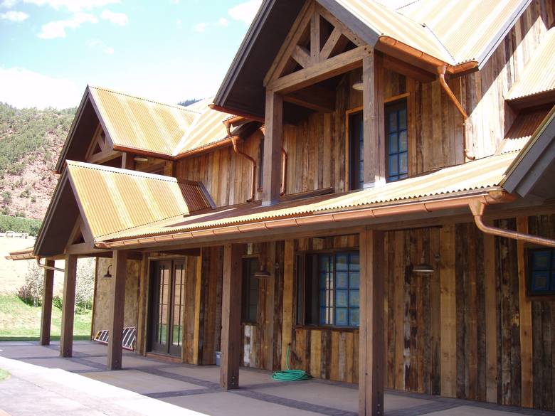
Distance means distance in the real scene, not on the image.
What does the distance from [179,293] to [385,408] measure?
7498mm

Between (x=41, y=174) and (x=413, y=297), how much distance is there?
198ft

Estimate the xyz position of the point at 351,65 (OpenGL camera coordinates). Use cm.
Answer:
(120, 230, -944)

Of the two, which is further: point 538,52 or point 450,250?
point 538,52

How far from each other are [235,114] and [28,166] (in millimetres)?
57480

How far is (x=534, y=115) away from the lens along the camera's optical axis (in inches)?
368

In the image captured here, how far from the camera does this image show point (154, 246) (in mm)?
11008

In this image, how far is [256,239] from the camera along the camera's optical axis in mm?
8945

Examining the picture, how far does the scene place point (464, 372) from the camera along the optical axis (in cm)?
831

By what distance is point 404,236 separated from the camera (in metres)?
9.42

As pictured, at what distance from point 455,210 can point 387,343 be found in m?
4.04

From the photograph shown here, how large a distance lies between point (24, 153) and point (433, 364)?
209 feet

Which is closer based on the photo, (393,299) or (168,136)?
(393,299)

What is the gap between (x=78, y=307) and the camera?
28.0m

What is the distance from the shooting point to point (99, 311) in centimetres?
1839

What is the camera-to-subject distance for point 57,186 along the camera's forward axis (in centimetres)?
1307

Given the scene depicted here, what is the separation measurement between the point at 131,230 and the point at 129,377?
3050mm

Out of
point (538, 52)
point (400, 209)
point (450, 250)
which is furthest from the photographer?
point (538, 52)

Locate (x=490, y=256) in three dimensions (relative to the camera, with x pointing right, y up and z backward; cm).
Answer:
(301, -68, -822)

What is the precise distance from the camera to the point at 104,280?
727 inches

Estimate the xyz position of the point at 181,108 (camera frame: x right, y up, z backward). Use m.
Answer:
(-3.06, 3.18, -18.61)

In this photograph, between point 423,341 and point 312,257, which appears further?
point 312,257

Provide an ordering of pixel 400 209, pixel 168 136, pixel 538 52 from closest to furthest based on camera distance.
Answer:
1. pixel 400 209
2. pixel 538 52
3. pixel 168 136
